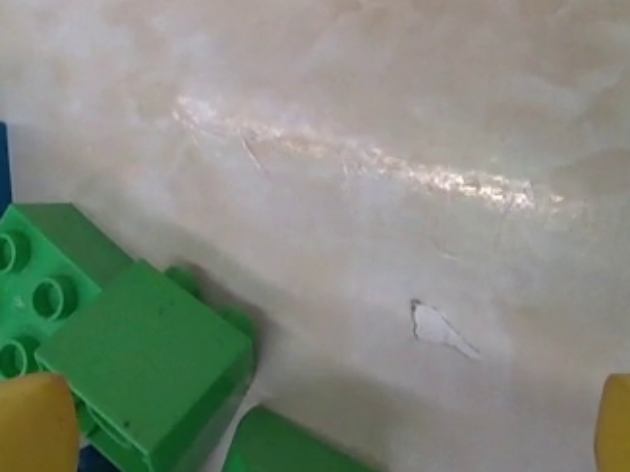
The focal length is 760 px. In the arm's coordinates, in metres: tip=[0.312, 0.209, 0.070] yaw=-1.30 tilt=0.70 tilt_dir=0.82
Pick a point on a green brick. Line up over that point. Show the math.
Green brick: at (159, 364)
Where the gripper would land: (457, 345)
Gap right in the image ≈ -0.052 m
Gap up in the image ≈ -0.004 m
Image right, in the arm's axes = (cos(yaw), sin(yaw)) = (cos(-1.30), sin(-1.30)) = (0.267, -0.964)
Image up, in the arm's axes = (-sin(yaw), cos(yaw)) = (0.964, 0.267)
Move = gap right × image right + gap up × image up = -0.052 × (0.267, -0.964) + (-0.004) × (0.964, 0.267) = (-0.018, 0.049) m
New position = tip + move = (0.312, 0.209) + (-0.018, 0.049) = (0.294, 0.258) m
Length of the move = √((-0.018)² + 0.049²) = 0.052 m
Lined up before moving (within 0.02 m)? 0.052 ≥ 0.02, so no
